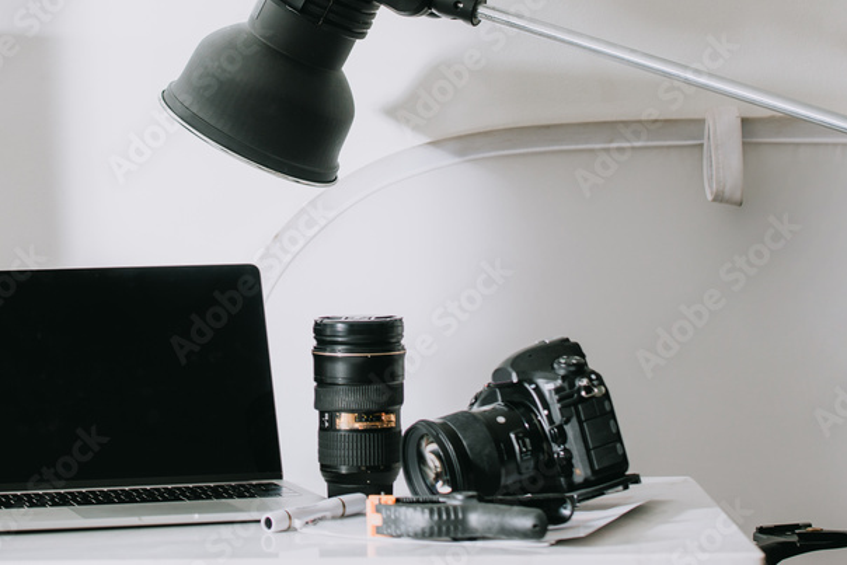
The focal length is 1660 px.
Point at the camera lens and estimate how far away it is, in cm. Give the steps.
Position in the image: (359, 401)
Edge pixels: (358, 316), (359, 492)
Size in pixels = sqrt((359 - 358)^2 + (492 - 316)^2) = 176 px
Physical size ≈ 15.7 cm
Distance from the camera = focal length * physical size / size in pixels = 1660 * 15.7 / 176 = 148.1 cm
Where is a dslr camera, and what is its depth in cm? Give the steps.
Position in the image: (526, 433)
Edge pixels: (403, 461), (616, 414)
Size in pixels = sqrt((616 - 403)^2 + (461 - 414)^2) = 218 px
Physical size ≈ 18.2 cm
Distance from the camera = focal length * physical size / size in pixels = 1660 * 18.2 / 218 = 138.6 cm
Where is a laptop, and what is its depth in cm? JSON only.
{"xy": [107, 398], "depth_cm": 150.6}
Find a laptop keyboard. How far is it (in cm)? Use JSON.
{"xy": [126, 497], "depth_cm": 143.8}
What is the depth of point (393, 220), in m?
1.72
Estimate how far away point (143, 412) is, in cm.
150.7
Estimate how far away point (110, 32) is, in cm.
176.1
